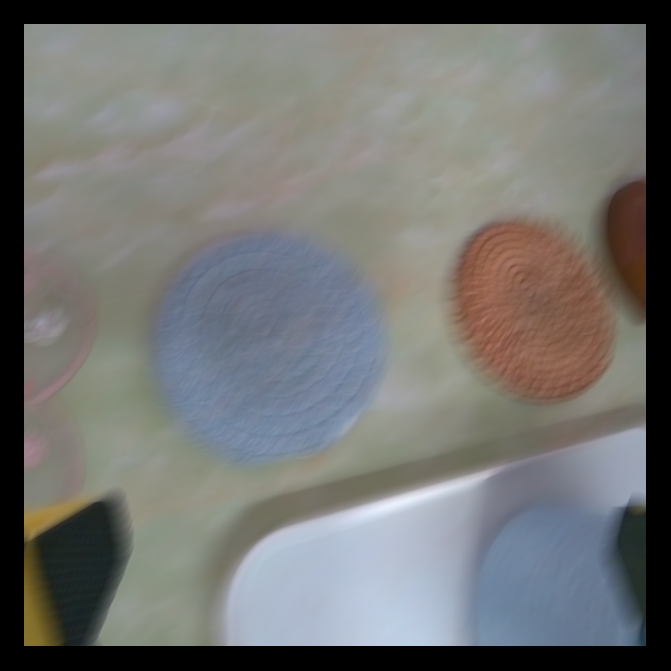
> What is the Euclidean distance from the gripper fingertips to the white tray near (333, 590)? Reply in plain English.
Around 146 millimeters to the white tray near (333, 590).
